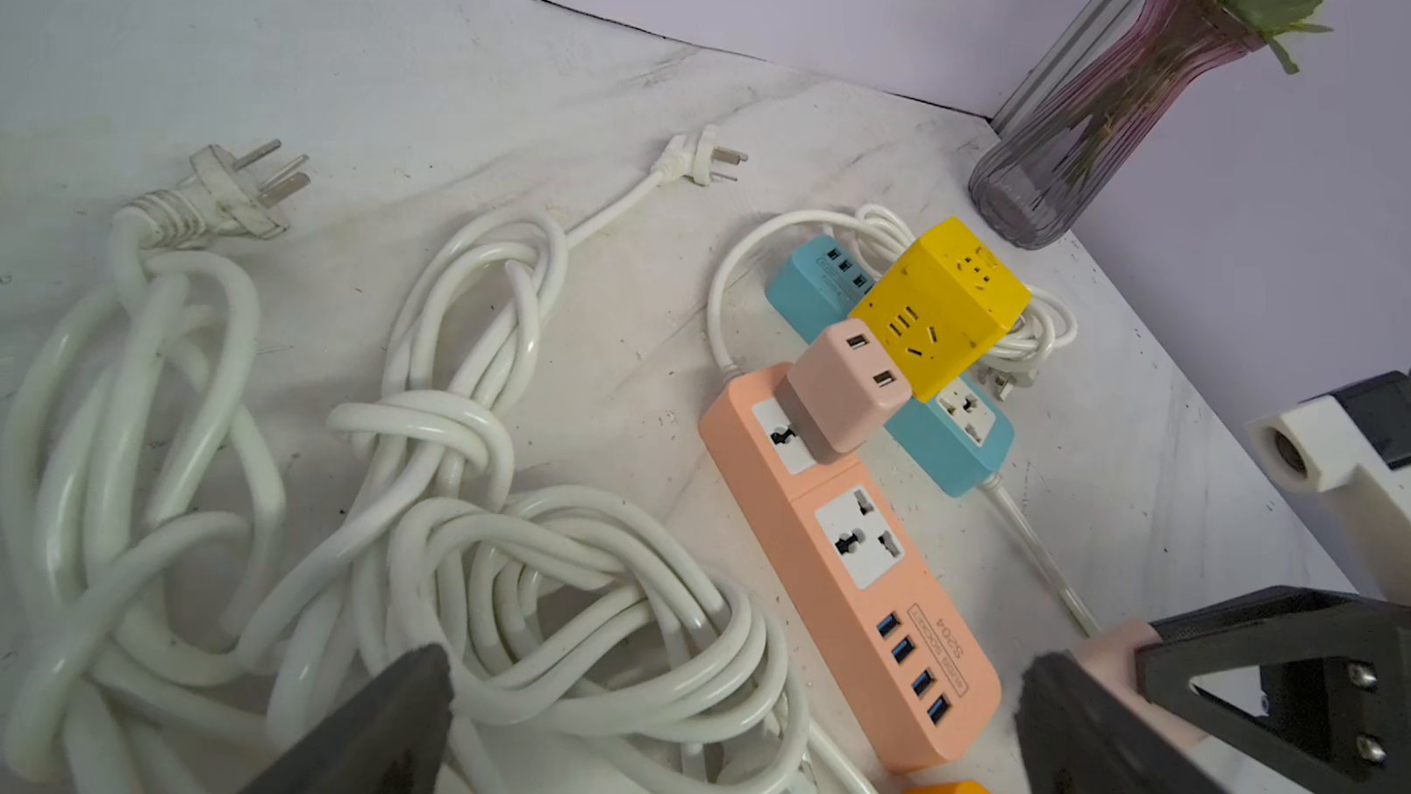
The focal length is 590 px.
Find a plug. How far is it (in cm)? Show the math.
Position in the image: (216, 203)
Opposite edges: (212, 145), (224, 235)
Apparent span = sqrt((224 - 212)^2 + (235 - 145)^2) = 91 px
Actual span ≈ 3.0 cm
Depth = focal length * actual span / apparent span = 590 * 3.0 / 91 = 19.5 cm
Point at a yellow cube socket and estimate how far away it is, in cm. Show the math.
Position in the image: (946, 303)
Opposite edges: (896, 262), (982, 354)
Apparent span = sqrt((982 - 896)^2 + (354 - 262)^2) = 126 px
Actual span ≈ 6.1 cm
Depth = focal length * actual span / apparent span = 590 * 6.1 / 126 = 28.6 cm
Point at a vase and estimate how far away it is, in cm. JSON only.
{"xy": [1034, 182], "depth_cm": 54.9}
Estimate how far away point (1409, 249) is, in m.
0.490
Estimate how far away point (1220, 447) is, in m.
0.531
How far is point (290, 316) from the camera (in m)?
0.220
